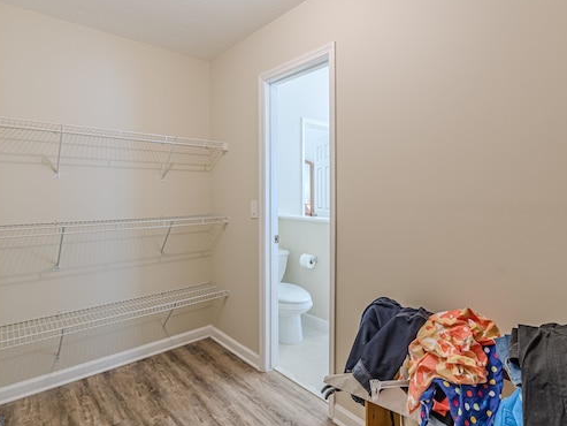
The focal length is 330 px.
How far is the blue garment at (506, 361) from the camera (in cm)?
95.7
